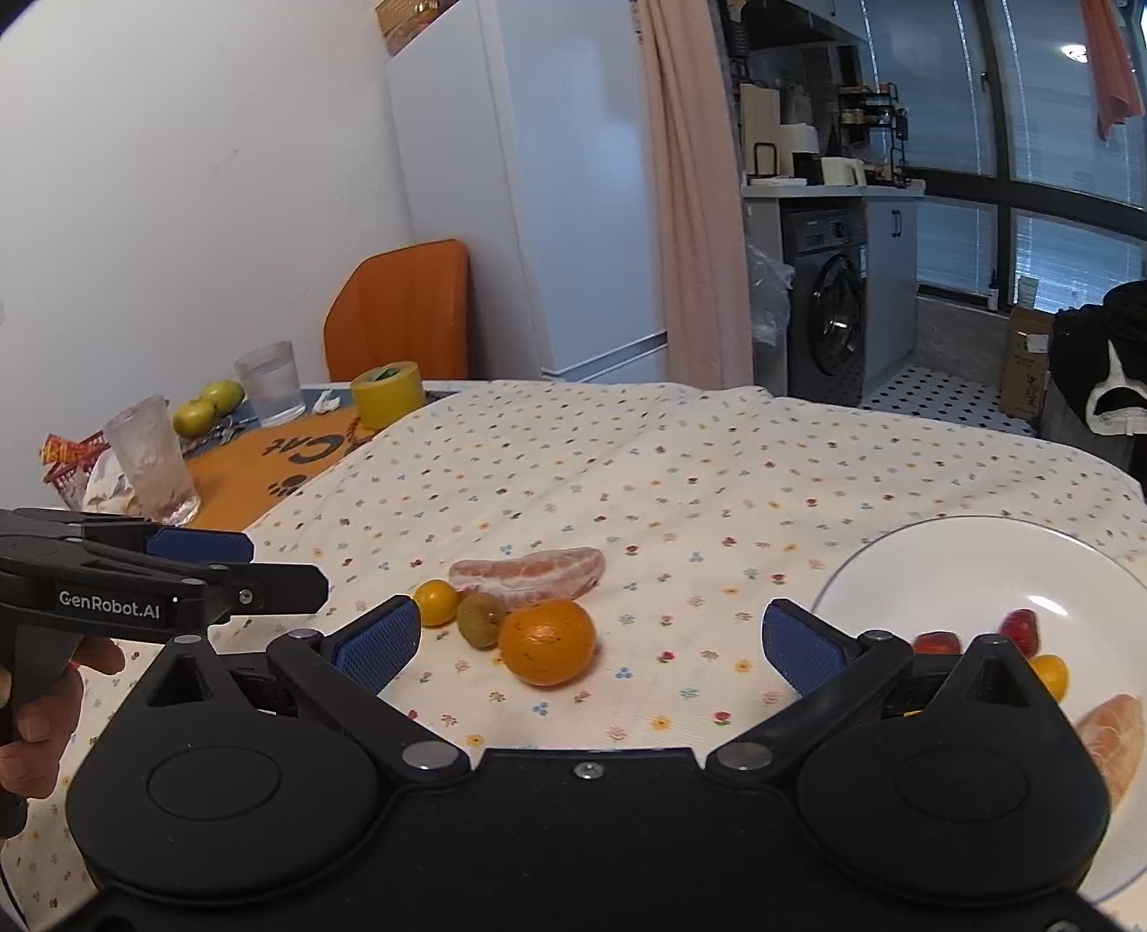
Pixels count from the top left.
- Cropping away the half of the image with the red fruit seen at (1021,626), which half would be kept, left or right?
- left
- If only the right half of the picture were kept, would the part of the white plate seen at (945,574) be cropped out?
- no
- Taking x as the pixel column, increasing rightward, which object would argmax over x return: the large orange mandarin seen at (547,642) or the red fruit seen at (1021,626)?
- the red fruit
